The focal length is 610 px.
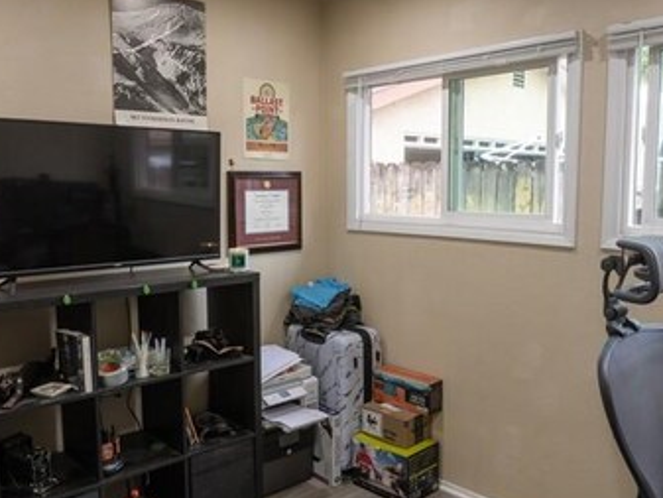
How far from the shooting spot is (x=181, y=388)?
2595 millimetres

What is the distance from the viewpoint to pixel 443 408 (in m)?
3.03

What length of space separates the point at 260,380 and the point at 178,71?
1.49 meters

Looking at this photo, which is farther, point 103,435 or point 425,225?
point 425,225

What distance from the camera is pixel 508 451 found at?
2.77 metres

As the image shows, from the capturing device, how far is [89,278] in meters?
2.52

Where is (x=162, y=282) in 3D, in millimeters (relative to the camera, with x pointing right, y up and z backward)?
(-663, -130, -2416)

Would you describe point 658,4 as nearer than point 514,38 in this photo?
Yes

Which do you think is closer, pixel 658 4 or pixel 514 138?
pixel 658 4

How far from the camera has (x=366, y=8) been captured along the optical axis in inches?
128

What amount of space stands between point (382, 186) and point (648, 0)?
1574mm

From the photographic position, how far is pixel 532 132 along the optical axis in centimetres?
273

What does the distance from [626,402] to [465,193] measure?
5.32 ft

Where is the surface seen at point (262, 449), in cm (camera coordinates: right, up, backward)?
(-32, -94, -287)

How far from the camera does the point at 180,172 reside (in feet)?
8.51

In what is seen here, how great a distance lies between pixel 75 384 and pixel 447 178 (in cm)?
190

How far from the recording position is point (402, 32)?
10.1 ft

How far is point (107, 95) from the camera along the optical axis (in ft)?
8.82

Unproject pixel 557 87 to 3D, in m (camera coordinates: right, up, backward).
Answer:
(0.97, 0.69, -2.56)

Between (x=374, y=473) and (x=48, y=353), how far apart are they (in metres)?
1.61

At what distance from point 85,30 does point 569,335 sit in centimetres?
241
